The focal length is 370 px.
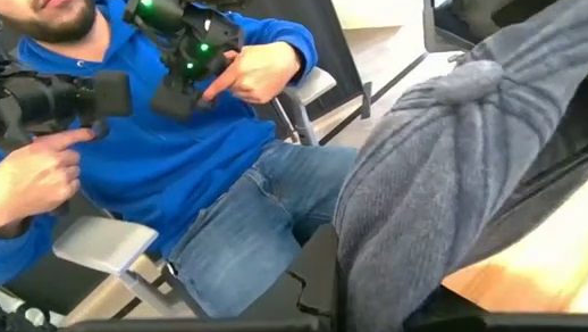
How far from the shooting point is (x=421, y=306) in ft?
0.193

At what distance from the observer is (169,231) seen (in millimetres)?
770

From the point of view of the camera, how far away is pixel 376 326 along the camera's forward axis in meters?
0.067

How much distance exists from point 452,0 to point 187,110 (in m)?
1.180

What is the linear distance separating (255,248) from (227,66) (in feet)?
1.070

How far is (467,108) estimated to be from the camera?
0.261 feet

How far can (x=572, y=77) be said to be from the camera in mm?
78

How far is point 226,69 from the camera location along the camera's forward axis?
1.852ft

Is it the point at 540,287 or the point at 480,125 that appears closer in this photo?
the point at 480,125

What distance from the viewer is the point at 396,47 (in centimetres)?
280.1

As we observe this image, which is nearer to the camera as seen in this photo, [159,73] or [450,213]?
[450,213]

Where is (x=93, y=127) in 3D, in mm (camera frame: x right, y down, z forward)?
(-281, -53, 526)

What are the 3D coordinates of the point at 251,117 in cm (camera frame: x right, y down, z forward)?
(-9.8, -11.1, 86.1)

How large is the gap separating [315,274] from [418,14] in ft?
10.519

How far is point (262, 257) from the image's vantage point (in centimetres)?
67.1

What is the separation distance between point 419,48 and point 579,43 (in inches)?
109.44

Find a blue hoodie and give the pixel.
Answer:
[166, 151]

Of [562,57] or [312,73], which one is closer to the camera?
[562,57]
